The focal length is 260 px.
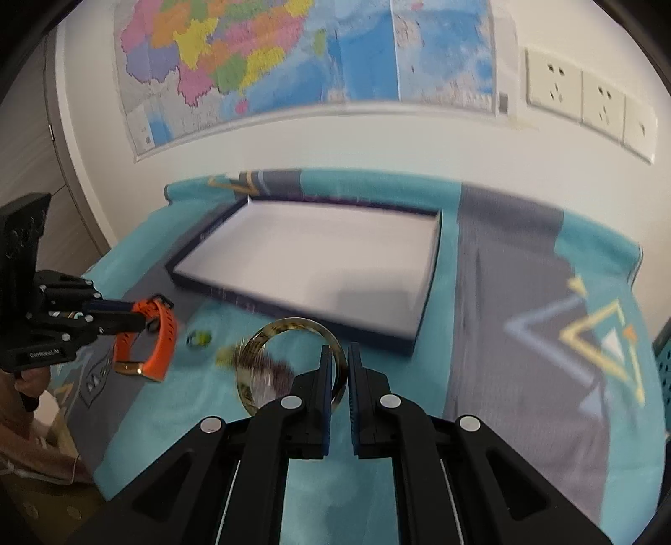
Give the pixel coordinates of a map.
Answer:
(293, 63)

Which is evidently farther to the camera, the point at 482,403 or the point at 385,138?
the point at 385,138

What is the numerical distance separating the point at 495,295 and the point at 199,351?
0.288m

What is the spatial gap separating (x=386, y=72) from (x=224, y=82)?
298 mm

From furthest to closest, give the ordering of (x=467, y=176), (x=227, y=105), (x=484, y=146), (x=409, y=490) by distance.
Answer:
(x=227, y=105)
(x=467, y=176)
(x=484, y=146)
(x=409, y=490)

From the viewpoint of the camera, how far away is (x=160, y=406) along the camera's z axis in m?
0.170

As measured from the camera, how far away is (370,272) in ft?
0.853

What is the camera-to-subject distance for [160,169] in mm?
540

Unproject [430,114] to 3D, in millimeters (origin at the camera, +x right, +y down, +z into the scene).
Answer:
(126, -237, 273)

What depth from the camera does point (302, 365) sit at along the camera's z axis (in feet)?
0.636

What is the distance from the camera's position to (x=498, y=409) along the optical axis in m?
0.143

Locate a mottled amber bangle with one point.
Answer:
(268, 335)

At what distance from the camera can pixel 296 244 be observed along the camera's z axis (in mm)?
310

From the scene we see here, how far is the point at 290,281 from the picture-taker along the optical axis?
0.264m

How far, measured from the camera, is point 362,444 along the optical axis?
0.067m

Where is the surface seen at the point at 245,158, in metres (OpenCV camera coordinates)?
(-0.180, -0.255, 0.432)

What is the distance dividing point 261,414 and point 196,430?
0.072ft

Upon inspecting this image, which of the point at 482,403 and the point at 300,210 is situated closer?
the point at 482,403

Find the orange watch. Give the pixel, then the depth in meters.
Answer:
(161, 348), 0.134 meters

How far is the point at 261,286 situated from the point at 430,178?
275 mm

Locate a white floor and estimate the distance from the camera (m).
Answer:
[318,255], 0.288 m
